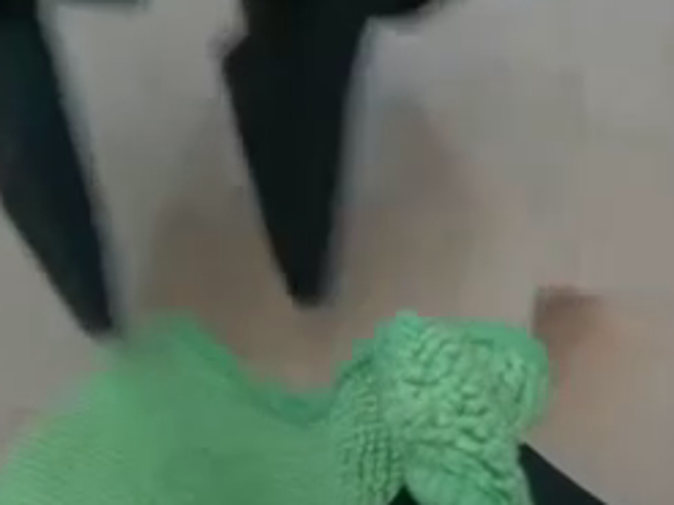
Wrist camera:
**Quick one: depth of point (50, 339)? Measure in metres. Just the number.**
0.207

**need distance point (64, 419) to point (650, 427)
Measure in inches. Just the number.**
5.0

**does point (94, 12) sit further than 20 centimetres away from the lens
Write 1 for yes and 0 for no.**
1

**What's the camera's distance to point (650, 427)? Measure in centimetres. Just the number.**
18.5

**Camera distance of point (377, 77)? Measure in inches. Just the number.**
10.6

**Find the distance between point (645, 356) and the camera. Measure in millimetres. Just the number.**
197

